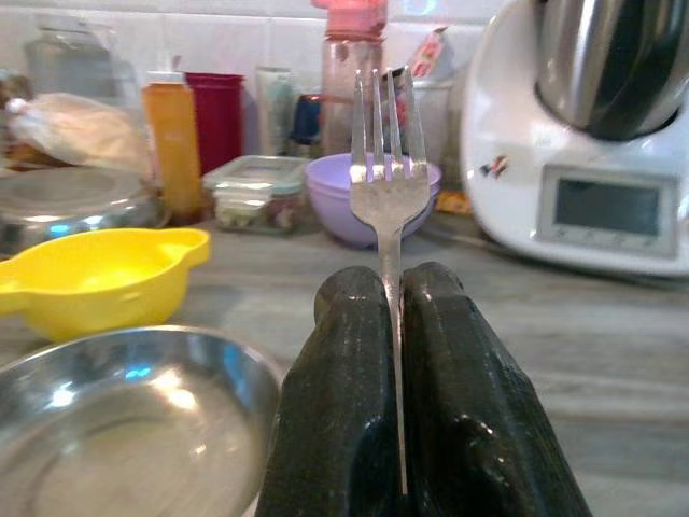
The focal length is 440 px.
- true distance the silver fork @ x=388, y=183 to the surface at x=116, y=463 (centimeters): 18.5
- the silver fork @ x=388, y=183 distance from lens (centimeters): 12.7
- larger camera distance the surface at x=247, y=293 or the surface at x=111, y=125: surface at x=111, y=125
